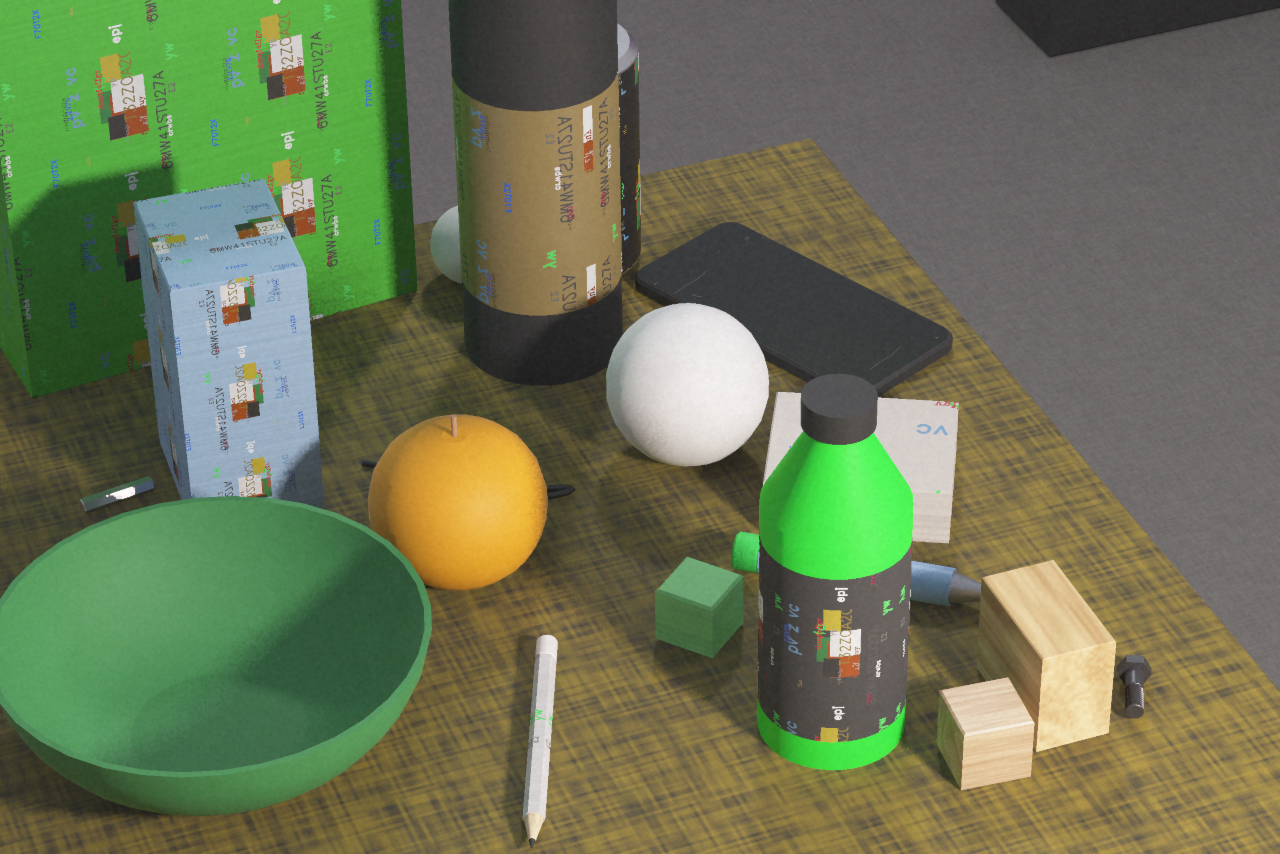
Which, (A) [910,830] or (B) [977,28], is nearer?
(A) [910,830]

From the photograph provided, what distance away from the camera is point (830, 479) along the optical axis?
140.7 cm

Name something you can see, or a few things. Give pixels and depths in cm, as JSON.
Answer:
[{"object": "bolt", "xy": [1134, 683], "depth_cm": 150.4}, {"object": "block", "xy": [699, 607], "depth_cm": 152.2}]

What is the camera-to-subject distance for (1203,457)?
2772mm

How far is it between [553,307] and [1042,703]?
1.104 feet

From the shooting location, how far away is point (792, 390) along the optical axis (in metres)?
1.697

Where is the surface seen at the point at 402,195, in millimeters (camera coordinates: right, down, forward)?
(-114, -111, 1734)

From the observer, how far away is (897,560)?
142.8 centimetres

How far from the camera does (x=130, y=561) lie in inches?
60.37

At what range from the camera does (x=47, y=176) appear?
1.637 meters

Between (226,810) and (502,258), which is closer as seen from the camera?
(226,810)

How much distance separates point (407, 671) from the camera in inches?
58.21

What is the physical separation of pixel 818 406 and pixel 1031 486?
0.854 ft

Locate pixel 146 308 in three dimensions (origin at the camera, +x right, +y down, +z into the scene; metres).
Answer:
(-0.222, -0.053, 1.620)

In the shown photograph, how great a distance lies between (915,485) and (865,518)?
0.180 metres

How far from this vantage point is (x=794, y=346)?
5.618 ft

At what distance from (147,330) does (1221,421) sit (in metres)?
1.359

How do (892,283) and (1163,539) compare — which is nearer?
(892,283)
